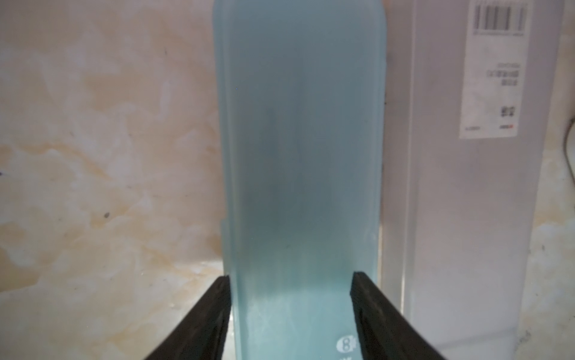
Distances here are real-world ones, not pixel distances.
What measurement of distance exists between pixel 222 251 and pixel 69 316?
0.08 m

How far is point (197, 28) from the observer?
9.1 centimetres

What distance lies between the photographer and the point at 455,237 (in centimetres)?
10.4

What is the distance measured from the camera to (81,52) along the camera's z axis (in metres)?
0.09

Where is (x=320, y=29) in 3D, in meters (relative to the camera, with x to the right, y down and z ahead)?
(0.015, -0.066, 0.096)

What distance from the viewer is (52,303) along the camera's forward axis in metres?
0.10

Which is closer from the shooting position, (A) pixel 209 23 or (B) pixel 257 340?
(A) pixel 209 23

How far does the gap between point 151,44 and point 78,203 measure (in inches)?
2.99

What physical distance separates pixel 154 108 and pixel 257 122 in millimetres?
47

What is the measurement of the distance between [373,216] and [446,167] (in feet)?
0.14

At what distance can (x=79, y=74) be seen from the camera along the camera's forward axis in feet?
0.28

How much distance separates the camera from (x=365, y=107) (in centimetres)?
10.5

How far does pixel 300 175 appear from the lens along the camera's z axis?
0.337ft

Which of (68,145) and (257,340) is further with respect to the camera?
(257,340)

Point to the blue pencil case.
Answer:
(301, 155)

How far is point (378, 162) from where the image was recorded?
111 mm

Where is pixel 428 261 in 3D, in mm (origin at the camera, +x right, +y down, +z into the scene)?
(72, 41, 104)
